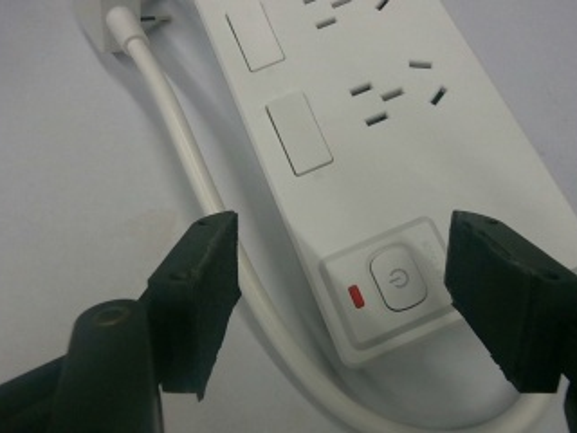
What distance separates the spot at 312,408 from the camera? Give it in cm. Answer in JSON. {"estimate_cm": 13.4}
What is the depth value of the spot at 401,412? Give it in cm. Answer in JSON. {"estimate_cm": 13.0}
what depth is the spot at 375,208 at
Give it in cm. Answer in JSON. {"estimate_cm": 12.5}
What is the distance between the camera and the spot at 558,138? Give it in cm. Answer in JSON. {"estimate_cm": 14.8}
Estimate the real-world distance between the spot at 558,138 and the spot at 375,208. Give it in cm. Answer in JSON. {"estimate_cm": 8.6}
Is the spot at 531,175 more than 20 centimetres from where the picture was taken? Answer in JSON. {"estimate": false}
